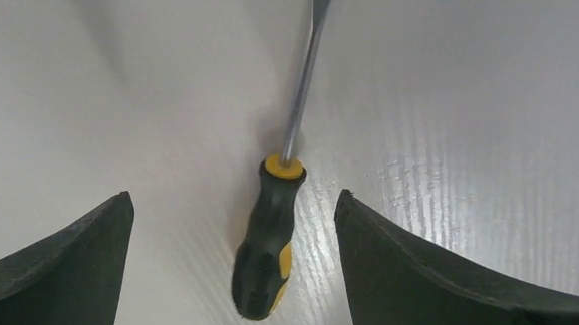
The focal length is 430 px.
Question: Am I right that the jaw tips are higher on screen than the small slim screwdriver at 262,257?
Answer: yes

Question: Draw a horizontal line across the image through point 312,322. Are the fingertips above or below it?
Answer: above

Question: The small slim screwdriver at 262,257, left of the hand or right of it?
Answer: right

